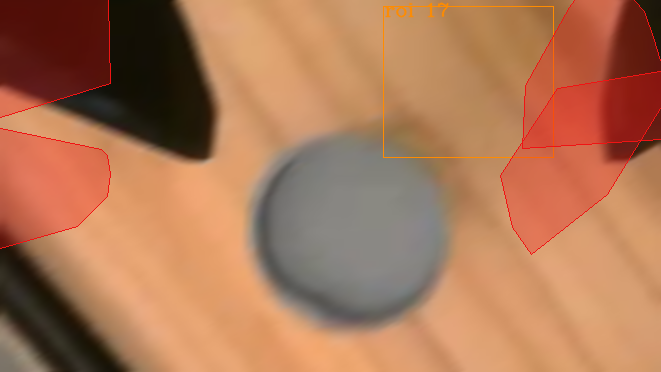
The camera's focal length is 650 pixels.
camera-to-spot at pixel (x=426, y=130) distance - 0.283m
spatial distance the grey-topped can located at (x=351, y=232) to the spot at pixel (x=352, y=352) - 0.114m
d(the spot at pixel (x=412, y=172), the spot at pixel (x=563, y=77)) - 0.100m
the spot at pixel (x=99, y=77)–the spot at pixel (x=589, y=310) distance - 0.245m
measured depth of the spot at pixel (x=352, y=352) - 0.307m
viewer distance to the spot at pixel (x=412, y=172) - 0.207m
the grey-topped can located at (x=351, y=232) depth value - 0.213m
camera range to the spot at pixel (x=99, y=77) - 0.087m
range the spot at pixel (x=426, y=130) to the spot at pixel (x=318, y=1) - 0.069m
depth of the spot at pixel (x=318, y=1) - 0.287m
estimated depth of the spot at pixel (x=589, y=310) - 0.275m
